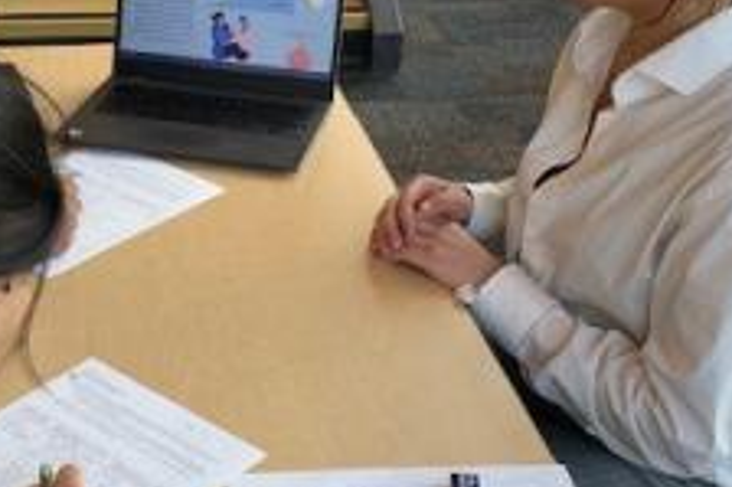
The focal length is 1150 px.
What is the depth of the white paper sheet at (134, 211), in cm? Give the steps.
Endpoints: (49, 268), (218, 184)
True size ≈ 23.6 cm
Apparent size = sqrt((218 - 49)^2 + (268 - 184)^2) = 189 px
Depth = focal length * true size / apparent size = 1150 * 23.6 / 189 = 143.6 cm
